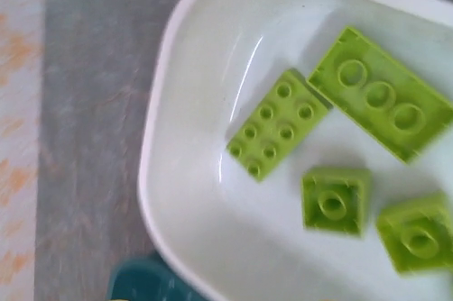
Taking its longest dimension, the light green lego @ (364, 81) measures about 6.2 cm.
